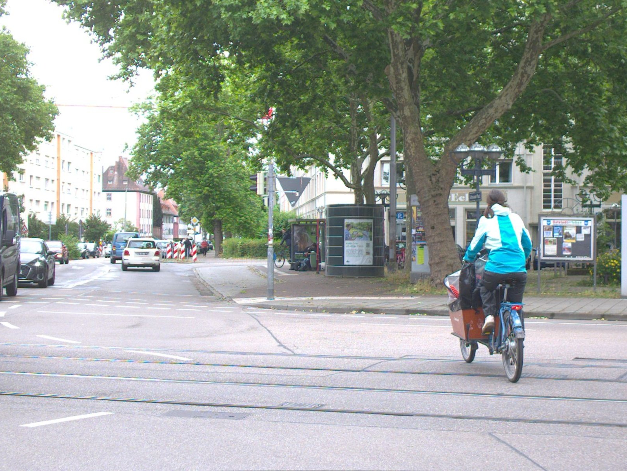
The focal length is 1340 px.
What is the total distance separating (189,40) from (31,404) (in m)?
30.5

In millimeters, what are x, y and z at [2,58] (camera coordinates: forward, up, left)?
(74389, 9711, 17228)

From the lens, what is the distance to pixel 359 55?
1836 inches

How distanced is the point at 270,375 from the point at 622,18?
25.3 metres

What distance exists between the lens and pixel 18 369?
1335cm

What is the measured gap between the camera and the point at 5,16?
77853 mm

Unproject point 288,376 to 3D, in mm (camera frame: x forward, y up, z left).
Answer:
(12678, -1326, 233)

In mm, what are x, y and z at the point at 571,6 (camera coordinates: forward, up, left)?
(36374, 6141, -6989)

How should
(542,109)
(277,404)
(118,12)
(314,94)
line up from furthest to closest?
1. (314,94)
2. (542,109)
3. (118,12)
4. (277,404)

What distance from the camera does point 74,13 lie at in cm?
3309

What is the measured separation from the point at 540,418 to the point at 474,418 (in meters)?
0.53

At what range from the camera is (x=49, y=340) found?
16.7m

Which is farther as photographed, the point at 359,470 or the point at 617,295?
the point at 617,295

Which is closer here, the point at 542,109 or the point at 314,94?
the point at 542,109

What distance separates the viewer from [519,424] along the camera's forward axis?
9.84 m

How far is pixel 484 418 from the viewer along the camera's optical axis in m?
10.2

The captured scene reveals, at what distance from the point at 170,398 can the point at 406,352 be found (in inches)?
203

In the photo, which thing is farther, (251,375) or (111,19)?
(111,19)

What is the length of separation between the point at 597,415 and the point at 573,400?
42.5 inches

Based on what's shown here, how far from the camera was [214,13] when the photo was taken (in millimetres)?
36890

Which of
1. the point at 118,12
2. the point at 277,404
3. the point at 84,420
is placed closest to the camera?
the point at 84,420

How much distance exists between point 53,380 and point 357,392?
9.49 ft

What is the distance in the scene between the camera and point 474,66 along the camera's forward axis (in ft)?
141
